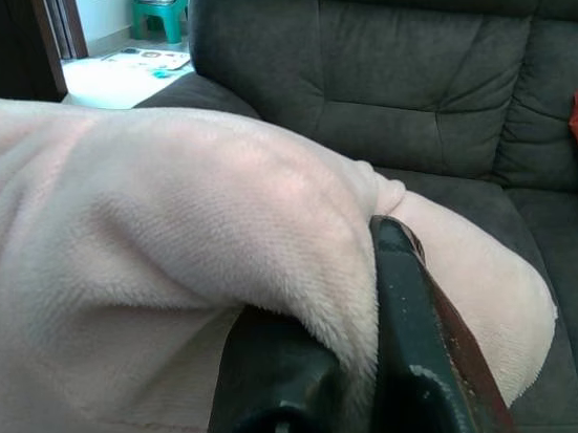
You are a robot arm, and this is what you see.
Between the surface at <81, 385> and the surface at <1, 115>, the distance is 8 cm.
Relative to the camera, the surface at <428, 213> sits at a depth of 11 cm.
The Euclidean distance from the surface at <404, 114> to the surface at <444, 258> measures 80 cm.
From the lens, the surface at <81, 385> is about 8 cm away.
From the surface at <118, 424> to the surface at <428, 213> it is 9 cm.
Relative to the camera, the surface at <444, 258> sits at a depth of 10 cm.
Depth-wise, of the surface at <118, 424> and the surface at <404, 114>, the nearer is the surface at <118, 424>.
